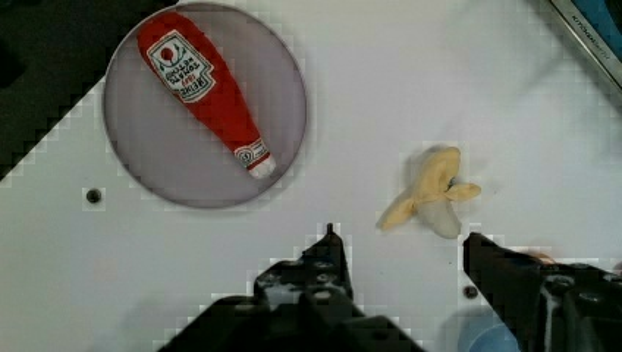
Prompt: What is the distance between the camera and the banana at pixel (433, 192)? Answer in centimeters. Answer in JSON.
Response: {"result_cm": 54.5}

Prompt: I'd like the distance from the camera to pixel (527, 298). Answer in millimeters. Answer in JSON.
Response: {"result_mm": 136}

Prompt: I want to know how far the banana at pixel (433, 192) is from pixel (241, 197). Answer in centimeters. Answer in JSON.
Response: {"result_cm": 23.0}

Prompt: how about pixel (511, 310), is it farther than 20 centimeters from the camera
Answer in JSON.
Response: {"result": false}

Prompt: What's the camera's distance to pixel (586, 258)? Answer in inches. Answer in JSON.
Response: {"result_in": 22.1}

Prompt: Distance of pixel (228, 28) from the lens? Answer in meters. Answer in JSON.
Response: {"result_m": 0.519}

